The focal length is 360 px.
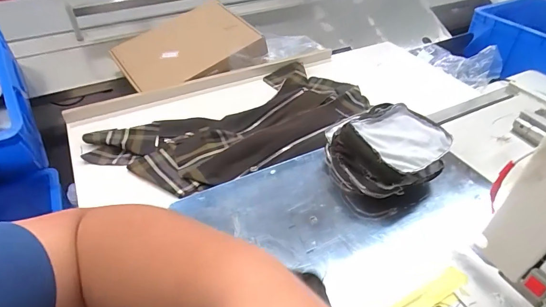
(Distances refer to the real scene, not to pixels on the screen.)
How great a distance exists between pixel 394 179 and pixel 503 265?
212 millimetres

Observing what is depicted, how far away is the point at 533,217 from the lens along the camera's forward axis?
0.249 m

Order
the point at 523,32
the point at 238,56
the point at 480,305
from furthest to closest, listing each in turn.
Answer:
the point at 523,32, the point at 238,56, the point at 480,305

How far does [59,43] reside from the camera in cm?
100.7

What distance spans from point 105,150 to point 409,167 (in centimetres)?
49.7

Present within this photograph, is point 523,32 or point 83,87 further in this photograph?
point 523,32

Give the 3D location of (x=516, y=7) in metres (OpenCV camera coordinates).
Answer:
(0.859, -0.515, 1.234)

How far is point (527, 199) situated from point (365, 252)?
0.232 metres

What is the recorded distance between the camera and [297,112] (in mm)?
686

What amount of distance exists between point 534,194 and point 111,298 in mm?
323

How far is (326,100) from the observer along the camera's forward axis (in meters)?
0.722

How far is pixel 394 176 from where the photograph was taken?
48.8 cm

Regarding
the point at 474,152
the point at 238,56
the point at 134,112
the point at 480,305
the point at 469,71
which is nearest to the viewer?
the point at 480,305

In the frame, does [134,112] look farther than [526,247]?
Yes

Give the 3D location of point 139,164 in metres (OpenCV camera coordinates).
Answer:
(-0.219, 0.018, 0.592)

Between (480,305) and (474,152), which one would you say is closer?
(480,305)

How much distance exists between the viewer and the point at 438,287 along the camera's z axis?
41.0 cm

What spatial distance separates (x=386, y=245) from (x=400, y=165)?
4.18 inches

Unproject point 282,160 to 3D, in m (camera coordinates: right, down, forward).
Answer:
(0.015, 0.011, 0.586)

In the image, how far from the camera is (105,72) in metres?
0.977

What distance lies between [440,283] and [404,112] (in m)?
0.259

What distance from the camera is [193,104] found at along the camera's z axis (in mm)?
763

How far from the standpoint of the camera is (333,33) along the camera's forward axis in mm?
1208
